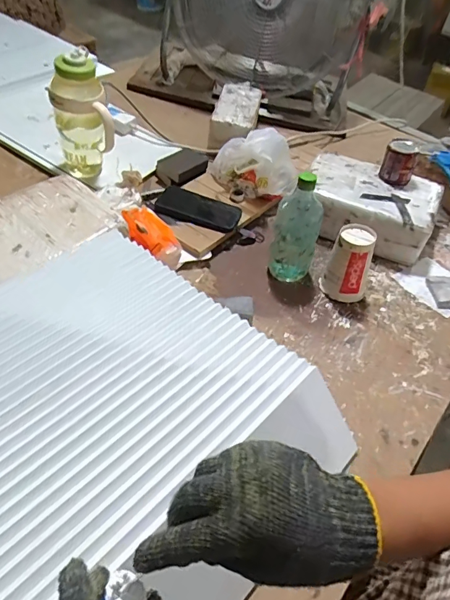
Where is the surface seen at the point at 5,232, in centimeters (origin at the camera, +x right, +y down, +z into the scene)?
(-35.8, -10.9, 71.6)

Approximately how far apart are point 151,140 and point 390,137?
0.697 m

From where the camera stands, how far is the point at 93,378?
1.805 ft

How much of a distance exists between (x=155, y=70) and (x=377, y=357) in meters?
1.118

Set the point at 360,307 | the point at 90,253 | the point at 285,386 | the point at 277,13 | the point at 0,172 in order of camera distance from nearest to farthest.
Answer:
1. the point at 285,386
2. the point at 90,253
3. the point at 360,307
4. the point at 0,172
5. the point at 277,13

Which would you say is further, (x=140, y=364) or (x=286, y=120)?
(x=286, y=120)

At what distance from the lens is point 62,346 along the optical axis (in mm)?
573

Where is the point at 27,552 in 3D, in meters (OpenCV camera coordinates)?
(-0.192, 0.245, 0.427)

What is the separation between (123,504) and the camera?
1.543 feet

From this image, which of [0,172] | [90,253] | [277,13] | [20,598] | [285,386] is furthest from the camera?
[277,13]

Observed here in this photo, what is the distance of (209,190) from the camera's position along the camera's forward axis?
0.963 metres

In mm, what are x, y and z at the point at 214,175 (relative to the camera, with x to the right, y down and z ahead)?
(-25, -286, 1007)

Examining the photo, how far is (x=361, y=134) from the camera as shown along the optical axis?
49.76 inches

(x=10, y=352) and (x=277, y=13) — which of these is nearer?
(x=10, y=352)

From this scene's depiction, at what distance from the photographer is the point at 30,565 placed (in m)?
0.422

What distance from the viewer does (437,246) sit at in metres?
0.931

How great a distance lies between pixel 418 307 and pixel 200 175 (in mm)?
561

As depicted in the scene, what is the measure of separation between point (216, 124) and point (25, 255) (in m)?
0.607

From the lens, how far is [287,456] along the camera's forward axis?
304 mm

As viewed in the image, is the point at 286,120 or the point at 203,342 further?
the point at 286,120

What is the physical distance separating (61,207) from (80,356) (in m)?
0.327

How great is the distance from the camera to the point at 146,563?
0.929 feet

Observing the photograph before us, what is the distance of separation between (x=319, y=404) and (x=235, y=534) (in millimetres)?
332
